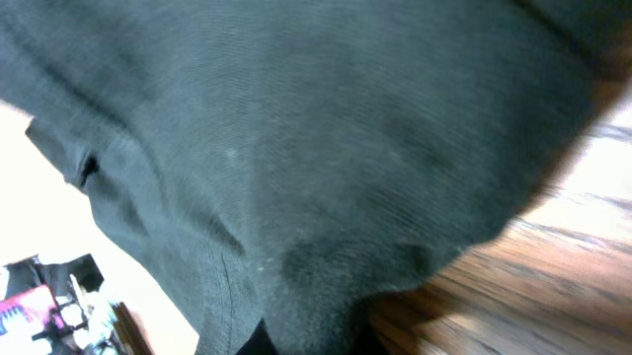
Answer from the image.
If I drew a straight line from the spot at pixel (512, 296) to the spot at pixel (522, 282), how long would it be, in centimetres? 0.4 cm
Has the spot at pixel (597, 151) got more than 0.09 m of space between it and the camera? no
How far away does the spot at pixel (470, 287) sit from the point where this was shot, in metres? 0.072 m
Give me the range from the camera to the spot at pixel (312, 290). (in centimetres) 8.2 cm
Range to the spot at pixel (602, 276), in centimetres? 5.3 cm
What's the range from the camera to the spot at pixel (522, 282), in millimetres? 63 mm
